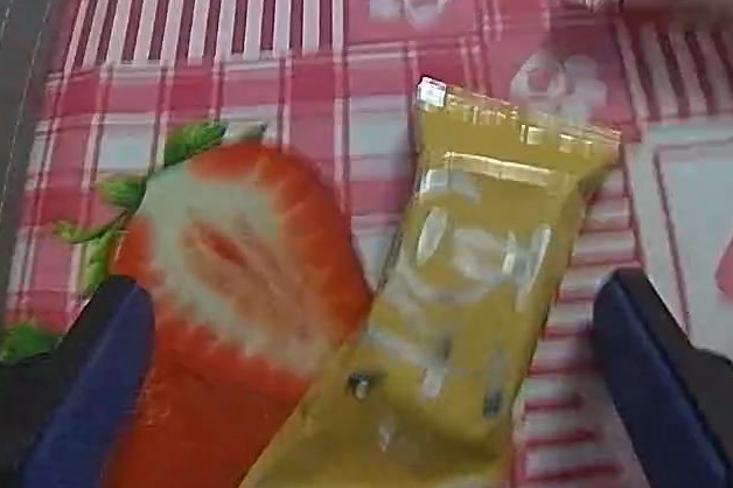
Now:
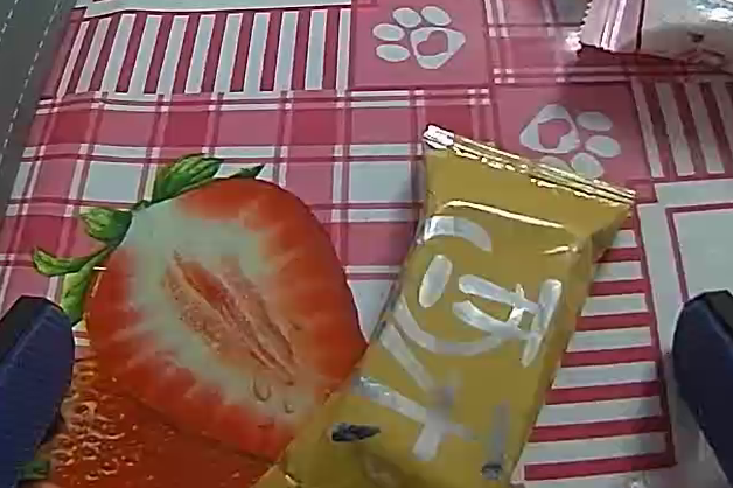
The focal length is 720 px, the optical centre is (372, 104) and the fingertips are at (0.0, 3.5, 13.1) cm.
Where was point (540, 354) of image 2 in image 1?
[533, 297]
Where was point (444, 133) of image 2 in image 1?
[437, 84]
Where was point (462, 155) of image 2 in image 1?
[454, 109]
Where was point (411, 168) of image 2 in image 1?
[407, 120]
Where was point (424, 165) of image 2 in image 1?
[419, 117]
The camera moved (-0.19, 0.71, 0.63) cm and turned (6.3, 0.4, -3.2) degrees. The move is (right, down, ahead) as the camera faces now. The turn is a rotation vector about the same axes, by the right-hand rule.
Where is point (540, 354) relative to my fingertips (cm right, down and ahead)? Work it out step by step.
Same point in image 1: (533, 297)
Lens distortion: too large to triangulate
Depth by eye ≈ 10.0 cm
Right of the camera ≈ 2.5 cm
Down from the camera ≈ 3.7 cm
Offset = (right, down, depth) - fingertips = (2.5, 3.7, 10.0) - (0.0, 3.5, 13.1) = (2.5, 0.2, -3.1) cm
Would closing now pinch that exact spot? maybe
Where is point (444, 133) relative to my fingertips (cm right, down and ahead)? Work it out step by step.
Same point in image 1: (437, 84)
Lens distortion: small
Corrected for the turn = (437, 84) rotated by (-6.3, -0.4, 3.2) degrees = (431, 167)
Disparity in y = 167 - 133 = 34 px
Pixels from centre = 167 - 104 = 63 px
Depth = (focal length · move down - pixels from centre · move ahead) / disparity = (720 · 0.71 - 63 · 0.63) / 34 = (511.2 - 39.69) / 34 = 471.51 / 34 = 13.9 cm
Right of the camera = (x - centre x) · depth / focal length = (444 - 372) · 13.9 / 720 = 1.4 cm
Down from the camera = (y - centre y) · depth / focal length = (133 - 104) · 13.9 / 720 = 0.6 cm
Offset = (right, down, depth) - fingertips = (1.4, 0.6, 13.9) - (0.0, 3.5, 13.1) = (1.4, -2.9, 0.8) cm
Would closing now pinch that exact spot? no
